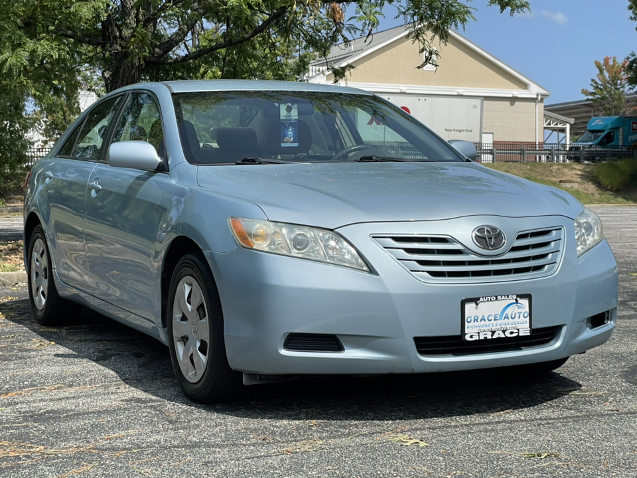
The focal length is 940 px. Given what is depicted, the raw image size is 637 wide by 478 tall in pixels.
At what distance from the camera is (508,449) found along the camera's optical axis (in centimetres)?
374

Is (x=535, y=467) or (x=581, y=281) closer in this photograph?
(x=535, y=467)

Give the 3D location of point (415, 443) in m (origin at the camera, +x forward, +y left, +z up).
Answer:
(3.84, -0.40, -0.84)

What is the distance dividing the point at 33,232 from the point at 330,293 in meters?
3.86

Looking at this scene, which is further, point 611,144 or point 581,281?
point 611,144

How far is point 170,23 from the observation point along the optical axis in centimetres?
1451

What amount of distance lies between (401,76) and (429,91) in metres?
1.65

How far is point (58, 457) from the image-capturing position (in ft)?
12.3

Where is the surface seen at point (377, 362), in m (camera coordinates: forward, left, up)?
(4.09, -0.26, -0.54)

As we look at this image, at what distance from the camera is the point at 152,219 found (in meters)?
4.95

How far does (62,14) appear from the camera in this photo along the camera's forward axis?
34.8 feet

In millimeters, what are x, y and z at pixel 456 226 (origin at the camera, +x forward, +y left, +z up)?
(4117, -609, 57)

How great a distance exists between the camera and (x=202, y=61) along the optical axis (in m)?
14.2

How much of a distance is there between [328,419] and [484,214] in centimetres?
116

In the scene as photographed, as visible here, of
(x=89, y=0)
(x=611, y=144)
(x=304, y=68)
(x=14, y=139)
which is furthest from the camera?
(x=611, y=144)

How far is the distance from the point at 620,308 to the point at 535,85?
45.7 meters

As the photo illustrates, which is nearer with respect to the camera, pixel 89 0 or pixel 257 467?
pixel 257 467

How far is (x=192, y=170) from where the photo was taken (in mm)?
4863

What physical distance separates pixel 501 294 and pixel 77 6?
7.79 metres

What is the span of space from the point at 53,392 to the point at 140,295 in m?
0.69

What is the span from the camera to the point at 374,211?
4137 millimetres

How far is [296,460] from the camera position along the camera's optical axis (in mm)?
3641

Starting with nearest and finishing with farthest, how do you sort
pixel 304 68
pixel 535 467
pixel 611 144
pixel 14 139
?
pixel 535 467
pixel 304 68
pixel 14 139
pixel 611 144
